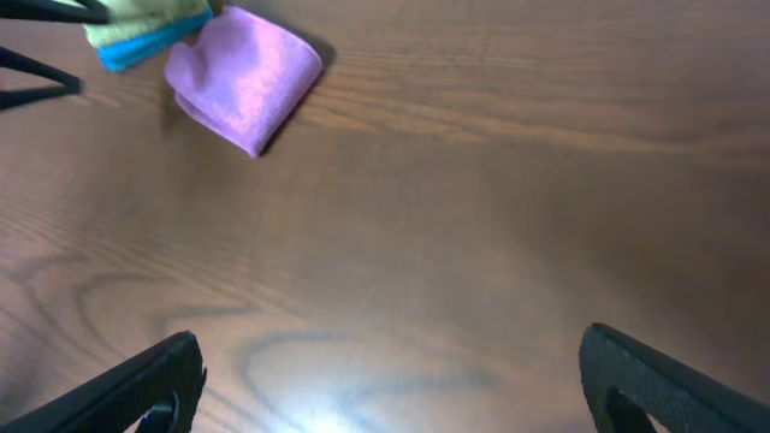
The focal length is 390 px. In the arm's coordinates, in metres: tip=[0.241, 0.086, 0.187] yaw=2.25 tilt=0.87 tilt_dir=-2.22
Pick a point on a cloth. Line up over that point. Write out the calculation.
Cloth: at (244, 73)
Spot straight below the gripper: (458, 374)
Error right in the picture ≈ -0.186 m
Error up in the picture ≈ 0.274 m
Picture right, in the arm's axes = (cos(yaw), sin(yaw)) = (cos(2.25), sin(2.25)) = (-0.628, 0.778)
Picture up, in the arm's axes = (-sin(yaw), cos(yaw)) = (-0.778, -0.628)
Move = error right × picture right + error up × picture up = -0.186 × (-0.628, 0.778) + 0.274 × (-0.778, -0.628) = (-0.096, -0.317) m
Goal = tip + move = (0.241, 0.086) + (-0.096, -0.317) = (0.145, -0.231) m
Length of the move = √((-0.096)² + (-0.317)²) = 0.331 m
Lined up before the move (within 0.02 m)? 0.331 ≥ 0.02, so no
